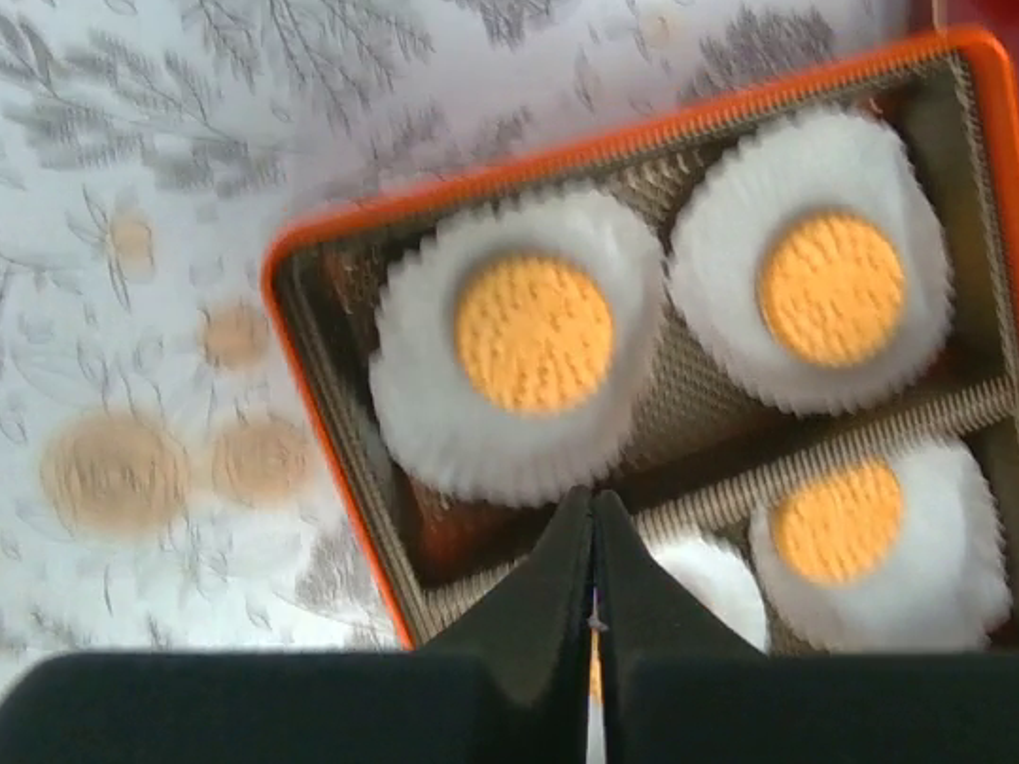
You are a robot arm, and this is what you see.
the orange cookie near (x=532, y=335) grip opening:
1.8 in
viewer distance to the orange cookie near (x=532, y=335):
9.5 in
